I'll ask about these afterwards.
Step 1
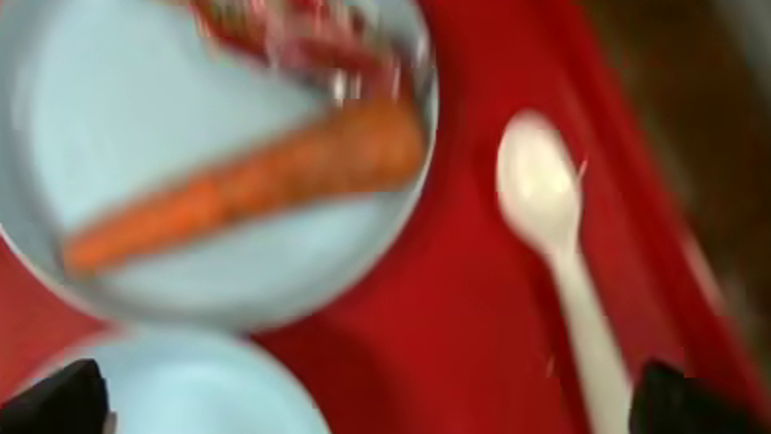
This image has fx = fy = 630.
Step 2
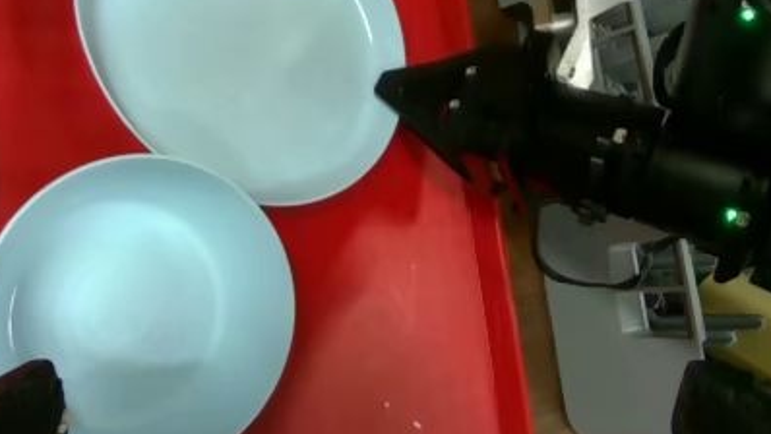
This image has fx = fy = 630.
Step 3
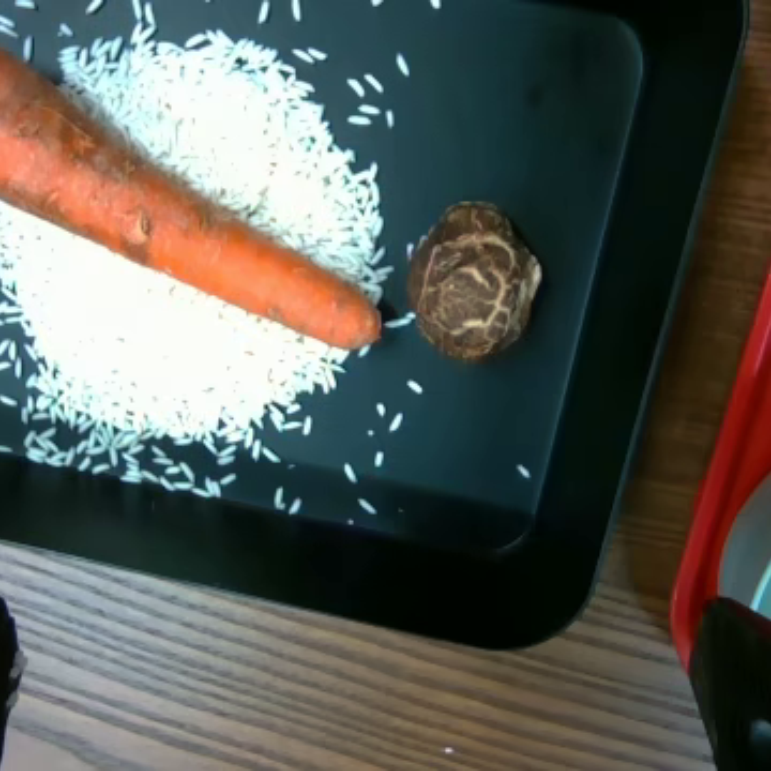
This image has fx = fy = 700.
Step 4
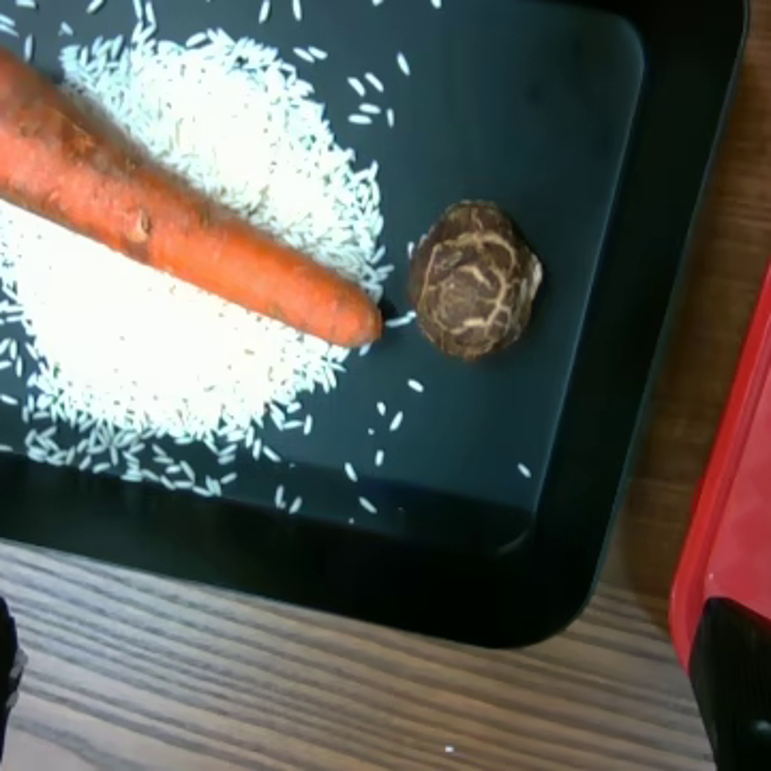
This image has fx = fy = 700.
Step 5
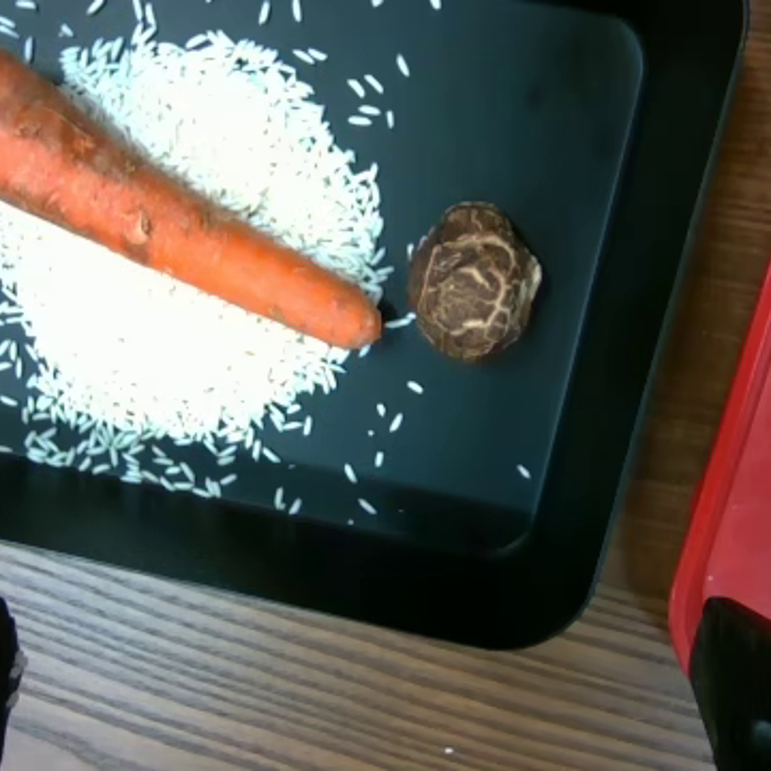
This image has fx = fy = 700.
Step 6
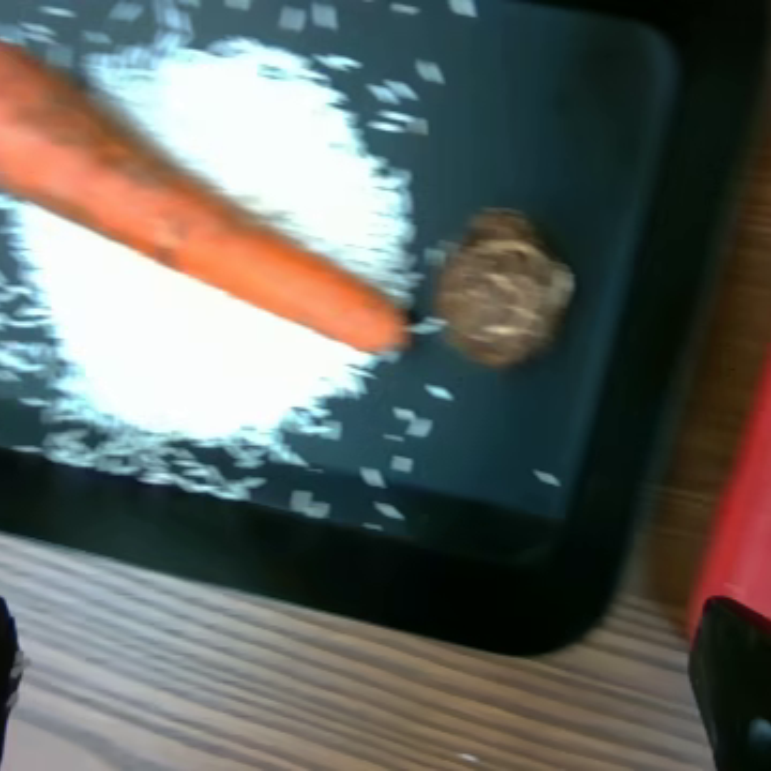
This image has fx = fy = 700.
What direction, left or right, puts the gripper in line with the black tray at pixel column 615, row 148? The black tray at pixel column 615, row 148? right.
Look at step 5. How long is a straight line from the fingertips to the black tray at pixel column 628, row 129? About 167 mm straight-line.
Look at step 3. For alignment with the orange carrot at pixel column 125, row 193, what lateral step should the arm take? That's 62 mm left.
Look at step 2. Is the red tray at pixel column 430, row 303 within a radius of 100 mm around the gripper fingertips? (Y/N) N
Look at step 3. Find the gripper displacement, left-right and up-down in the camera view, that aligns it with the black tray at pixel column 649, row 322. Slide 73 mm right and 10 mm up.
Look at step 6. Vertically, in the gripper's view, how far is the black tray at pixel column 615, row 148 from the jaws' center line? Move 46 mm up.
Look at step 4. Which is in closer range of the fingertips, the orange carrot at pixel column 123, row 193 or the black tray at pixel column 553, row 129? Closest is the orange carrot.
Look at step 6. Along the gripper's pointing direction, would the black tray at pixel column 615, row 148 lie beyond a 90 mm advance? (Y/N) Y
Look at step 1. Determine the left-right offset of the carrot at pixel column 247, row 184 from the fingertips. Roughly 46 mm left for the carrot at pixel column 247, row 184.
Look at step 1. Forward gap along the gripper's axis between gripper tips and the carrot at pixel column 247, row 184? Roughly 131 mm.
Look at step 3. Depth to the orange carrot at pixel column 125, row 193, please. It's 183 mm away.
